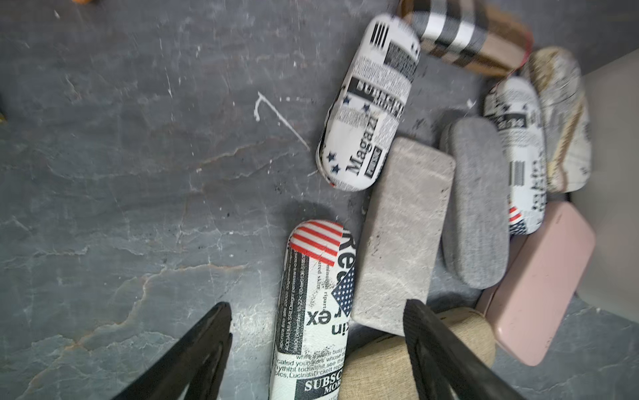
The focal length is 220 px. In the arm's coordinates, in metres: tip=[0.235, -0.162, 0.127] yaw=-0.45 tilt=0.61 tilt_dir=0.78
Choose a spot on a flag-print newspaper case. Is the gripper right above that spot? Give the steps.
Flag-print newspaper case: pixel (316, 292)
Where the gripper would land: (295, 271)
Gap right in the picture ≈ 0.016 m
Gap up in the picture ≈ -0.015 m
Picture right, in the arm's axes = (cos(yaw), sin(yaw)) = (cos(-0.45), sin(-0.45)) = (0.900, -0.435)
Picture up, in the arm's axes = (-sin(yaw), cos(yaw)) = (0.435, 0.900)
Move = gap right · picture right + gap up · picture up = 0.016 · (0.900, -0.435) + (-0.015) · (0.435, 0.900) = (0.008, -0.020) m
Target = tip + move = (0.235, -0.162) + (0.008, -0.020) = (0.243, -0.182) m
Distance to move = √(0.008² + (-0.020)²) = 0.022 m
Lined up (within 0.02 m)? 0.022 ≥ 0.02, so no
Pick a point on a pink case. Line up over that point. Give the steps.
Pink case: pixel (522, 306)
Where the gripper would land: (295, 271)
Gap right in the picture ≈ 0.231 m
Gap up in the picture ≈ -0.045 m
Picture right, in the arm's axes = (cos(yaw), sin(yaw)) = (cos(-0.45), sin(-0.45)) = (0.900, -0.435)
Picture up, in the arm's axes = (-sin(yaw), cos(yaw)) = (0.435, 0.900)
Move = gap right · picture right + gap up · picture up = 0.231 · (0.900, -0.435) + (-0.045) · (0.435, 0.900) = (0.188, -0.141) m
Target = tip + move = (0.235, -0.162) + (0.188, -0.141) = (0.423, -0.303) m
Distance to move = √(0.188² + (-0.141)²) = 0.235 m
Lined up to begin with (within 0.02 m)? 0.235 ≥ 0.02, so no
